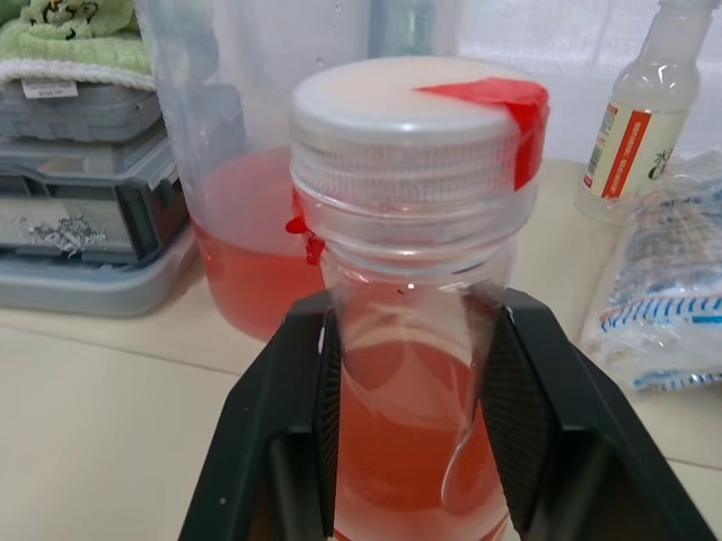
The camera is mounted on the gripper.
Report the depth value at pixel 297,366. [cm]
Answer:
Around 6.6 cm
Which object has the greater depth, pixel 681,123 or pixel 397,482?
Answer:
Pixel 681,123
Give the depth of pixel 622,103 relative to the camera. [cm]
Answer:
Around 37.3 cm
Please tell me the depth of pixel 35,71 as seen from the camera. [cm]
Answer:
Around 26.8 cm
What is the distance between the camera and pixel 196,366? [cm]
Answer:
Around 27.3 cm
What's the length of the vector from pixel 297,366 to pixel 681,123? [cm]
Answer:
Around 42.9 cm
